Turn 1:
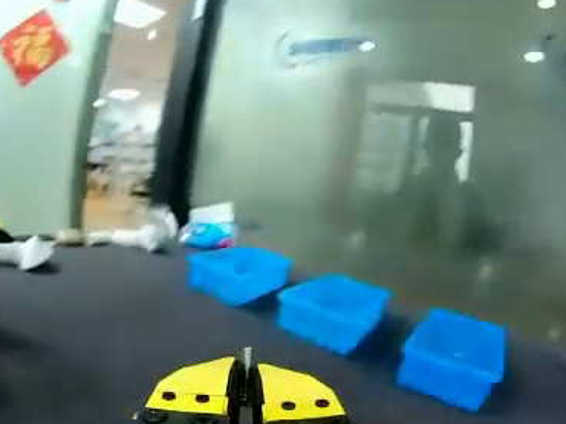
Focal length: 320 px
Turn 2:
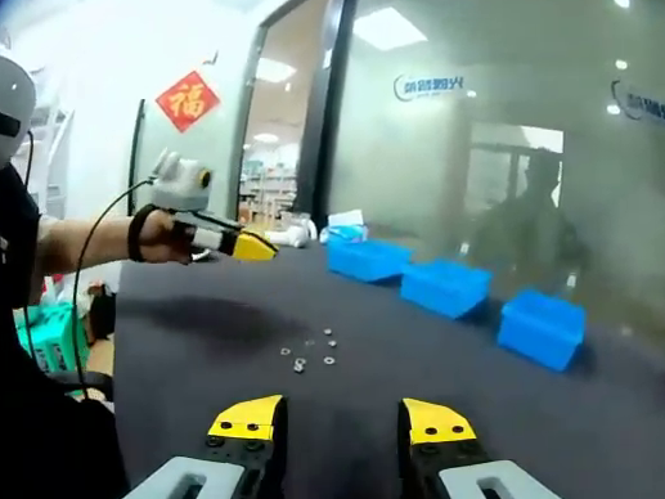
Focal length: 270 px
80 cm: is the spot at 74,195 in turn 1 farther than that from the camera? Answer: Yes.
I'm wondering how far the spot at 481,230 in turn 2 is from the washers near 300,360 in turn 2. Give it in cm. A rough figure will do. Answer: 55
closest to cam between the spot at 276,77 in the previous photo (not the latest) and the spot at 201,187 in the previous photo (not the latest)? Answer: spot at 276,77 in the previous photo (not the latest)
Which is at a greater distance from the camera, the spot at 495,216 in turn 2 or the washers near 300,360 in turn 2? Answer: spot at 495,216 in turn 2
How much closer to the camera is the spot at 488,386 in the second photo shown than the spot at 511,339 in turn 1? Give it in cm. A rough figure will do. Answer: 23
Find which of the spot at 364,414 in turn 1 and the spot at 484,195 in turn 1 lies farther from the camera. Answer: spot at 484,195 in turn 1
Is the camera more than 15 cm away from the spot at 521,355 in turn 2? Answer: Yes.
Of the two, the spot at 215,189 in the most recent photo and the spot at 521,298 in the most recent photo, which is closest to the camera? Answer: spot at 521,298 in the most recent photo
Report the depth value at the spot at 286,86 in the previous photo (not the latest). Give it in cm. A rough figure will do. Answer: 77
